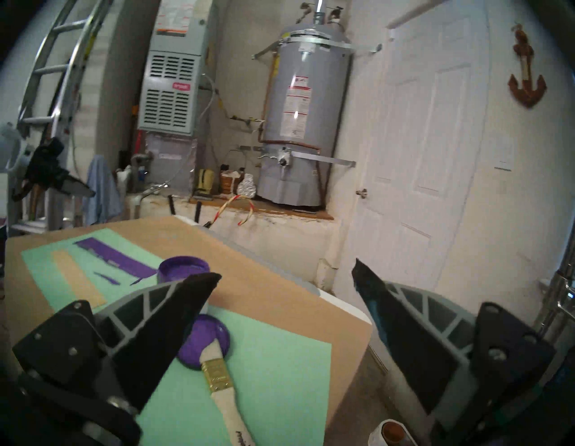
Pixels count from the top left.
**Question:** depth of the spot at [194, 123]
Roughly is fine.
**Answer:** 1383 millimeters.

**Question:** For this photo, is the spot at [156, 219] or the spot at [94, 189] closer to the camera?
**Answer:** The spot at [156, 219].

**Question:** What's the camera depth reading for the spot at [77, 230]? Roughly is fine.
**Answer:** 444 millimeters.

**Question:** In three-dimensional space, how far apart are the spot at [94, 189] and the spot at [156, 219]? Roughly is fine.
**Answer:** 805 millimeters.

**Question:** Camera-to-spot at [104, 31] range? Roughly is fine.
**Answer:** 1022 millimeters.

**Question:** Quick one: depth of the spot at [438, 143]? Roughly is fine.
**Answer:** 950 millimeters.

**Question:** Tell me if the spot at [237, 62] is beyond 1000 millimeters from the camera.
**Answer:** Yes.

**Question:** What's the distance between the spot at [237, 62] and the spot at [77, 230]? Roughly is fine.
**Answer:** 2108 millimeters.

